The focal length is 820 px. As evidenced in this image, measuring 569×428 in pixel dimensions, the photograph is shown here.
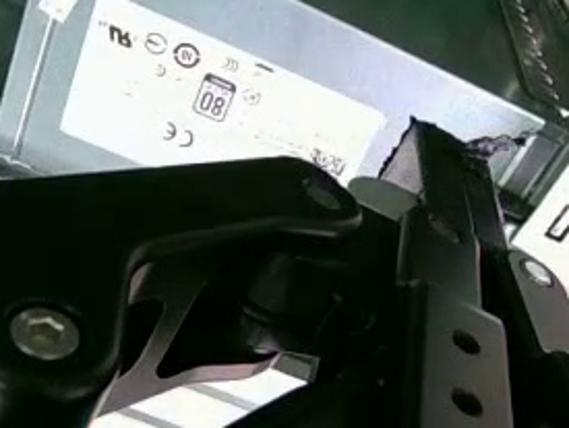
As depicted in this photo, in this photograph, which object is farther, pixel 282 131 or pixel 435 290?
pixel 282 131

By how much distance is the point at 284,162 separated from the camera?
11.7 centimetres

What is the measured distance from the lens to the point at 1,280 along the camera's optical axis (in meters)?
0.079

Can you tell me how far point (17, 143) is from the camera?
0.231m

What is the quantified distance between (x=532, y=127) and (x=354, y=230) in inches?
4.38

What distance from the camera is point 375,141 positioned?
0.712 ft

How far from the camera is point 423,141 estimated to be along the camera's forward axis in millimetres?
147

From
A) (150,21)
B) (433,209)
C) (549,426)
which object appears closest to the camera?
(549,426)

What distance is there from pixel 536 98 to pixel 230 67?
0.269 ft

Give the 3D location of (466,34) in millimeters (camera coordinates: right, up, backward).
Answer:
(54, 54, -240)

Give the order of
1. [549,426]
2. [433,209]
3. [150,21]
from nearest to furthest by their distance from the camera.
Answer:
[549,426], [433,209], [150,21]

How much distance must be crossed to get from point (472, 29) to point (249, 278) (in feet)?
0.545

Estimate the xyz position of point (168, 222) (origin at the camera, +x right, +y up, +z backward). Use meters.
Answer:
(-0.013, -0.001, -0.096)

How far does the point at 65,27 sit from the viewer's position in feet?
0.697

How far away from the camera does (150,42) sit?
0.694ft

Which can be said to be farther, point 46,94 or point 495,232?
point 46,94

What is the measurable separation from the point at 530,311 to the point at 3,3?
12.17 inches

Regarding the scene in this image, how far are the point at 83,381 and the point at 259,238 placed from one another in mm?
35

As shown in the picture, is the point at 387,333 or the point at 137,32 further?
the point at 137,32

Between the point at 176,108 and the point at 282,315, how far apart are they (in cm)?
12.0

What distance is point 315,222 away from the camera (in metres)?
0.109

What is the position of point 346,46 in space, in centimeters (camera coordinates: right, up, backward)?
(1.6, 4.2, -20.5)

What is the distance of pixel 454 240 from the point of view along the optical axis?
0.117m
